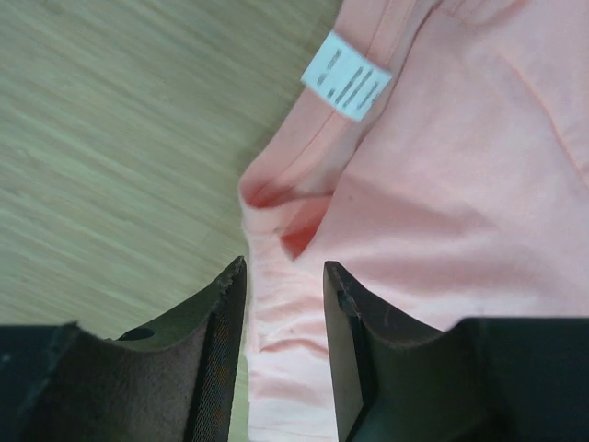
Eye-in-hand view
Q: A puck slides from the cloth at pixel (448,198) horizontally toward the right border of the image. Will it go over the image's central vertical line?
A: No.
Q: Suppose a toy car drives from the cloth at pixel (448,198) straight to the photo's left side. Does it have to cross the middle of the photo?
A: Yes.
